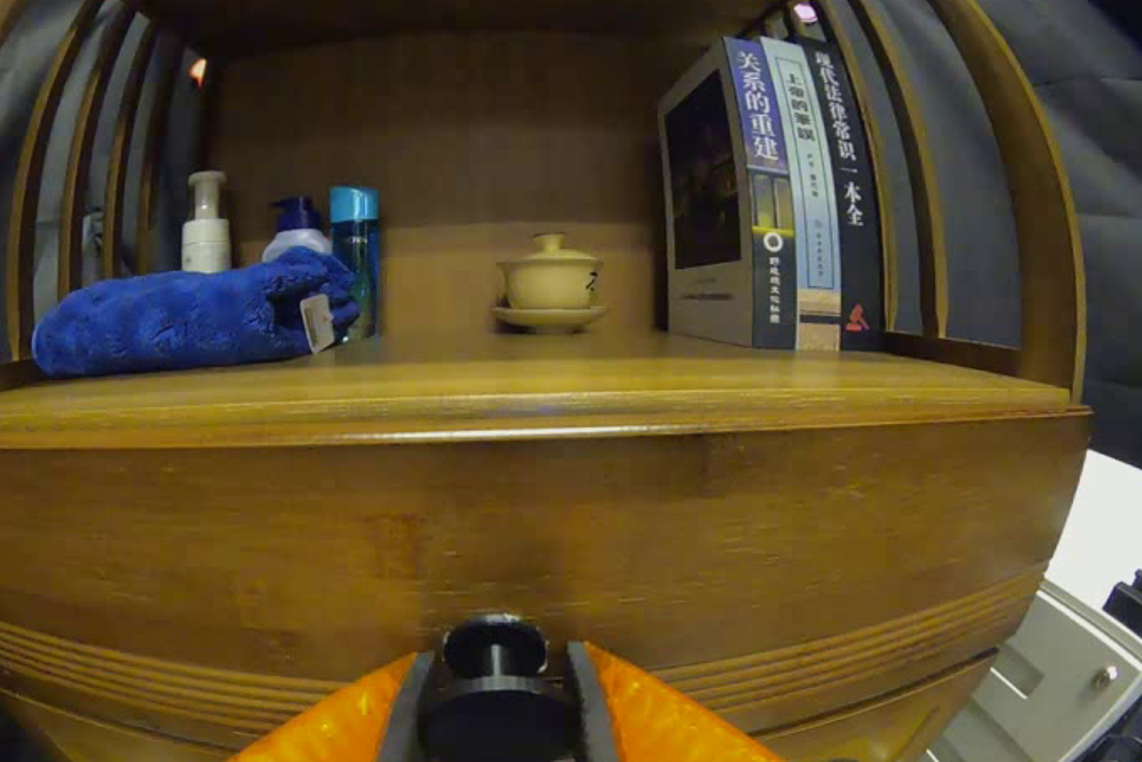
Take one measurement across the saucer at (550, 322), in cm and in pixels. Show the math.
True size: about 7.5 cm
Edges: (500, 319), (596, 319)
Size in the image = 596 - 500 = 96 px
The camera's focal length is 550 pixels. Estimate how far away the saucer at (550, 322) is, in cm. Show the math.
Distance = focal length * true size / size in the image = 550 * 7.5 / 96 = 43.0 cm
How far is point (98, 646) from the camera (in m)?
0.15
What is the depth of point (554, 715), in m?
0.11
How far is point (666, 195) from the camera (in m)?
0.43
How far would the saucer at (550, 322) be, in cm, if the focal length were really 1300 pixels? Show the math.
Distance = focal length * true size / size in the image = 1300 * 7.5 / 96 = 101.6 cm
